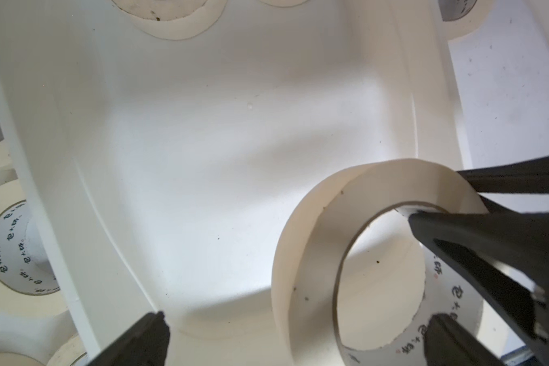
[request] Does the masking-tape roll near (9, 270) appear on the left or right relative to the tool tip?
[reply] left
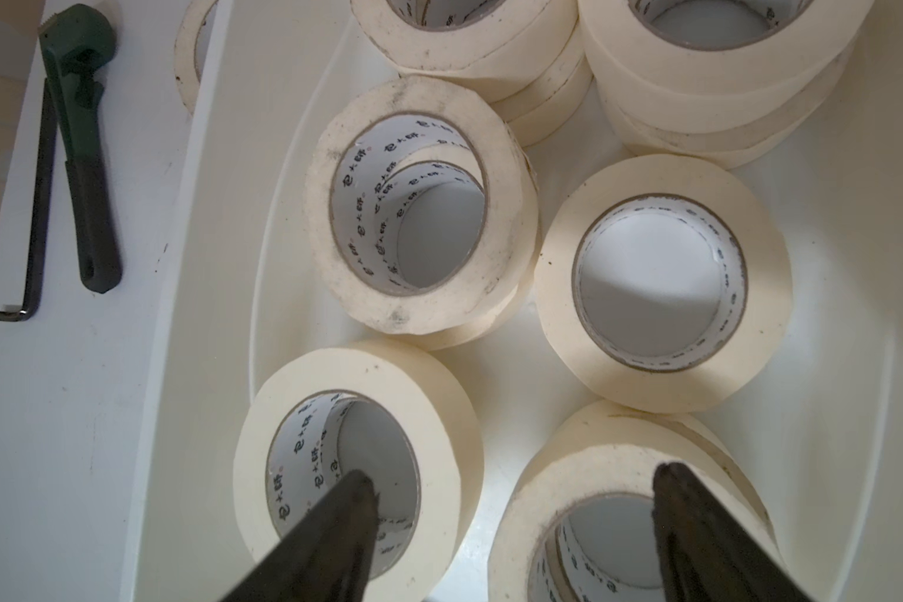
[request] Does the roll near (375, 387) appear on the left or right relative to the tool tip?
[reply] left
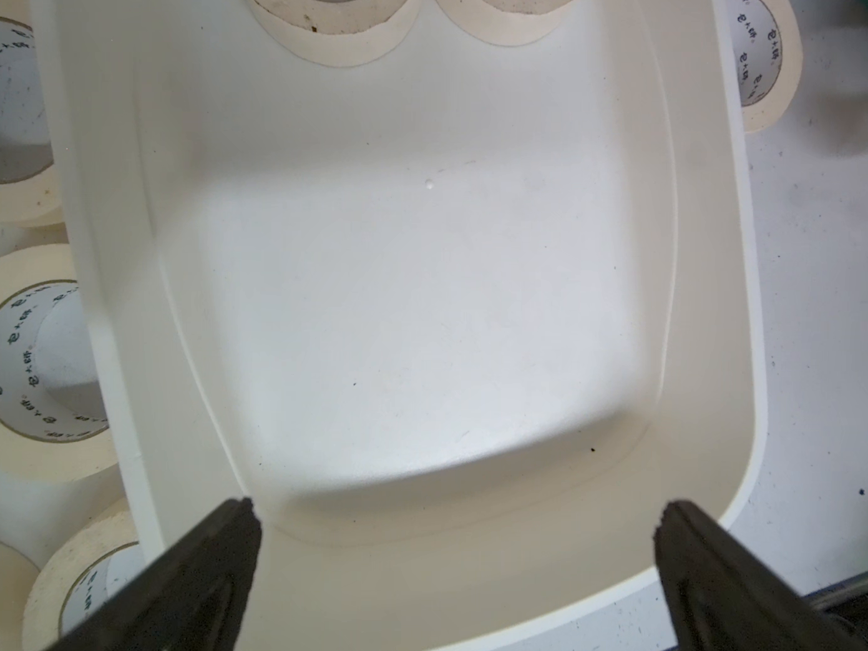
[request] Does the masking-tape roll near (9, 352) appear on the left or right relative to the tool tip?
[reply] left
